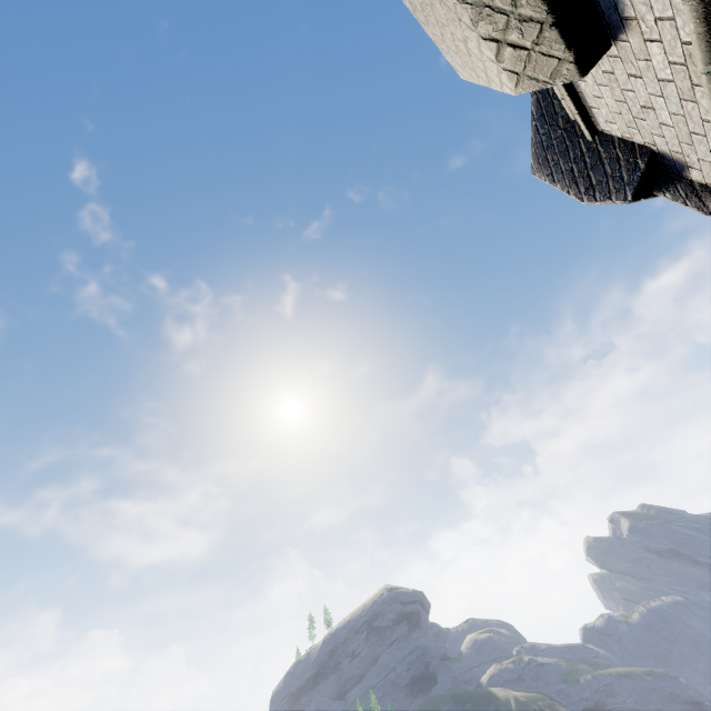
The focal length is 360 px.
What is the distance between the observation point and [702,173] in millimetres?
3373

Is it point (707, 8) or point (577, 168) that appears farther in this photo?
point (577, 168)

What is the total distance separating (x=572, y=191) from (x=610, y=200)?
0.62 m

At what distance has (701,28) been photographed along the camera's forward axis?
6.98 feet

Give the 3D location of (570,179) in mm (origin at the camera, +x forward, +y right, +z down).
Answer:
(4715, 2851, -2335)

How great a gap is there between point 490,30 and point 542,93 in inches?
95.0

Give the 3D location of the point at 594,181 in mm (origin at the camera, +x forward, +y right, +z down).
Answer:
(4367, 2941, -2136)

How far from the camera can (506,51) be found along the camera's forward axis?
10.2ft

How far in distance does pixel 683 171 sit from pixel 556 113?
1.85 metres

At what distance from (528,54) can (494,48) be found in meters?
0.30

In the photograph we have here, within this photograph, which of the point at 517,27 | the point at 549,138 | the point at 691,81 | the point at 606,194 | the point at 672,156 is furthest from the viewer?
the point at 549,138

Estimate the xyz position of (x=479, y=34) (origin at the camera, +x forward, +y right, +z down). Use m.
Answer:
(3.09, 1.08, -2.78)

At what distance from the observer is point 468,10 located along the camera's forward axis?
292 cm

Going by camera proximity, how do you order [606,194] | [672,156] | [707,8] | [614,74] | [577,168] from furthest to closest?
[577,168], [606,194], [672,156], [614,74], [707,8]

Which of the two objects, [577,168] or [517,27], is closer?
[517,27]

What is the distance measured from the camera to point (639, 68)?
286cm

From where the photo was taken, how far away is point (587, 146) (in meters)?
4.35

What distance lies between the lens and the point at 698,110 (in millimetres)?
2760

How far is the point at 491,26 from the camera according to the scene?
9.67 feet

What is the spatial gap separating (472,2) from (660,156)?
2.46 meters

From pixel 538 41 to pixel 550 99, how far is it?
7.54 ft

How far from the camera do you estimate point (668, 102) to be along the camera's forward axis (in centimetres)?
293
